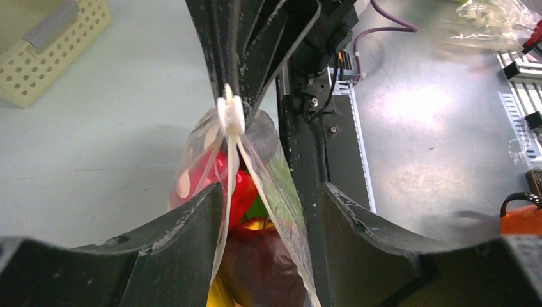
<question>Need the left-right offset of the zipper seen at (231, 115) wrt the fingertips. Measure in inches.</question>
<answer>left 0.6</answer>
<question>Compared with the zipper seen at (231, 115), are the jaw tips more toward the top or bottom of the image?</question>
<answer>bottom</answer>
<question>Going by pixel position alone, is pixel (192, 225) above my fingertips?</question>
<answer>no</answer>
